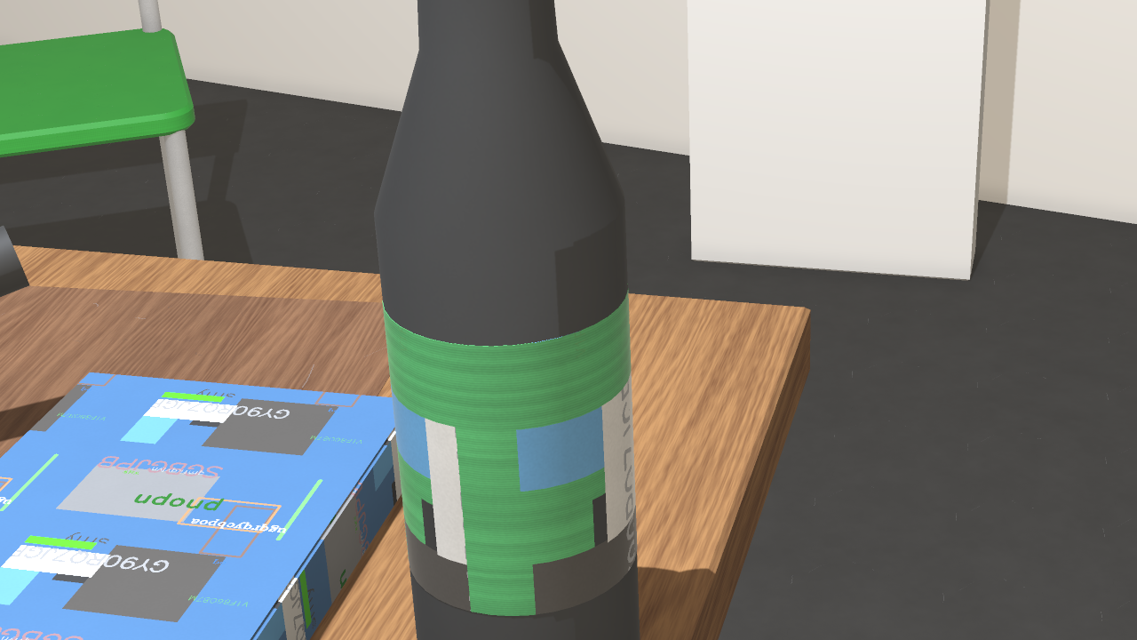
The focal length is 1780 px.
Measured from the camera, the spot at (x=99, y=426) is 57 centimeters away.
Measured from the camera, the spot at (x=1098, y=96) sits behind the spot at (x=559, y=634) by 247 centimeters.
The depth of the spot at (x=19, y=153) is 226 centimeters.
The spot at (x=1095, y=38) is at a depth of 288 centimeters.
